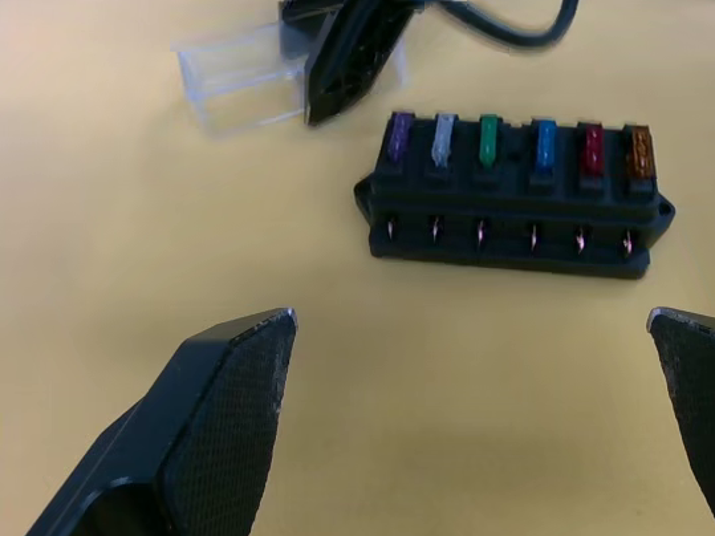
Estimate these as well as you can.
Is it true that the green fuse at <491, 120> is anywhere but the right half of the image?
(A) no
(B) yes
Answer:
(A)
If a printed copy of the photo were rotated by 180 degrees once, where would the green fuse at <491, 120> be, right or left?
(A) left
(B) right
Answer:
(A)
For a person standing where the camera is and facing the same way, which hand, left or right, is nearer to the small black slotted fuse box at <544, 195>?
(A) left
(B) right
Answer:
(B)
